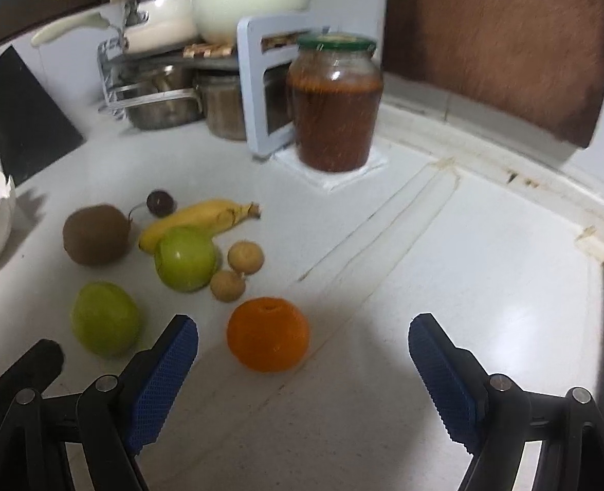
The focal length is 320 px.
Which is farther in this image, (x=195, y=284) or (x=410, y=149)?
(x=410, y=149)

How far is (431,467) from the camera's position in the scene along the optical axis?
0.135 metres

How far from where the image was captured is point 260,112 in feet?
1.034

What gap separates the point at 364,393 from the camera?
0.174 meters

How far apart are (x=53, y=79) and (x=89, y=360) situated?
0.563 meters

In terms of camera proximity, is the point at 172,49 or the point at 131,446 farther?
the point at 172,49

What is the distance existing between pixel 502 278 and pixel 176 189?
34.0 centimetres

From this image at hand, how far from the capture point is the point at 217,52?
1.011 ft

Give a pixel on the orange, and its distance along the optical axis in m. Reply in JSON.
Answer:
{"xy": [268, 333], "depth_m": 0.166}

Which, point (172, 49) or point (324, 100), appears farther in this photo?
point (172, 49)

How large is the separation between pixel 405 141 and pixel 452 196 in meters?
0.123

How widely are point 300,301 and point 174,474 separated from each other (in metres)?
0.146

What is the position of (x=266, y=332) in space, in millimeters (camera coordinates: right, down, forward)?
(-19, 47, 166)

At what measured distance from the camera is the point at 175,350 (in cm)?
9.3

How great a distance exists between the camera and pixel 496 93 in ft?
0.861

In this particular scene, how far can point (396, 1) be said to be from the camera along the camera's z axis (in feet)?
0.894

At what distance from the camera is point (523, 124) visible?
287mm

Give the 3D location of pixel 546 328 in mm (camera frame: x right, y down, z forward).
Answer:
(194, 69, 191)
